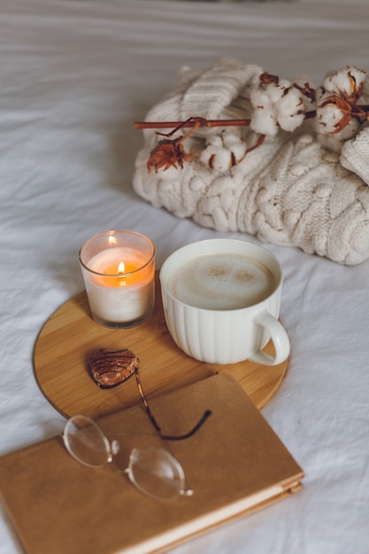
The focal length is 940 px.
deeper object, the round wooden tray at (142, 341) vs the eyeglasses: round wooden tray
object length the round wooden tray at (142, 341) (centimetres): 24.4
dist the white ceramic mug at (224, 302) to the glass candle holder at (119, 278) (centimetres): 11.9
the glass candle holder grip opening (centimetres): 7.2
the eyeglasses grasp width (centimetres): 11.9
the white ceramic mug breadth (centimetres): 12.5
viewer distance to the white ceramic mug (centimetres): 89.3
